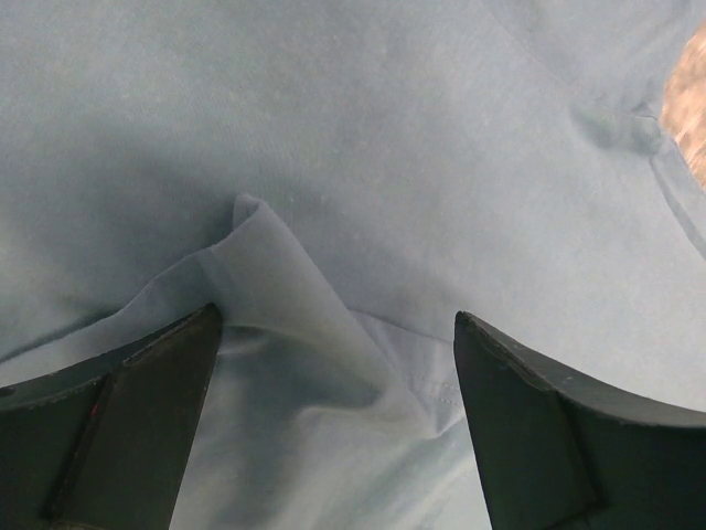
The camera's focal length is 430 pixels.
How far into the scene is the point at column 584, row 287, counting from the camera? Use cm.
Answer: 23.1 centimeters.
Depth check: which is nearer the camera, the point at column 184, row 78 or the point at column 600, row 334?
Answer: The point at column 184, row 78 is closer.
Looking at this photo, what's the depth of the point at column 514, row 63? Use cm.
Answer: 18.2 centimeters or so.
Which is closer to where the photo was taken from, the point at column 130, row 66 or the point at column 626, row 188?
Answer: The point at column 130, row 66 is nearer.
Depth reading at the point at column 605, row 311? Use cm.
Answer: The camera is 24.3 centimeters from the point at column 605, row 311.
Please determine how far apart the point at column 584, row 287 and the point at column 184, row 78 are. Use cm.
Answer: roughly 21.4 centimeters
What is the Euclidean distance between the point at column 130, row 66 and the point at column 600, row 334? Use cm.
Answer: That's roughly 25.8 centimeters.
